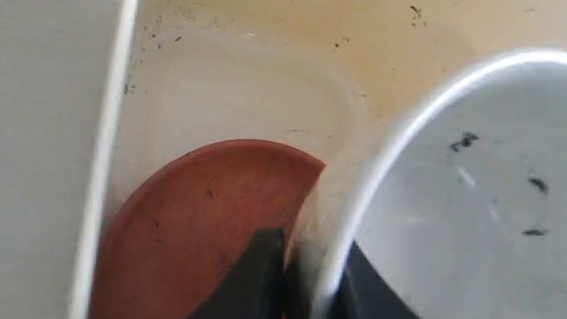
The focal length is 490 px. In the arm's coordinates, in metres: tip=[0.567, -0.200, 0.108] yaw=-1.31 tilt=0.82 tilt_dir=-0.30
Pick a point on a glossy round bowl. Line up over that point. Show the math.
Glossy round bowl: at (506, 215)
Where the gripper would land: (182, 275)
Error right in the image ≈ 0.073 m
Error up in the image ≈ 0.018 m
Image right, in the arm's axes = (cos(yaw), sin(yaw)) = (cos(-1.31), sin(-1.31)) = (0.258, -0.966)
Image up, in the arm's axes = (-sin(yaw), cos(yaw)) = (0.966, 0.258)
Move = error right × image right + error up × image up = 0.073 × (0.258, -0.966) + 0.018 × (0.966, 0.258) = (0.036, -0.066) m
New position = tip + move = (0.567, -0.200) + (0.036, -0.066) = (0.603, -0.266) m
Length of the move = √(0.036² + (-0.066)²) = 0.075 m
Lined up before moving (within 0.02 m)? 0.075 ≥ 0.02, so no
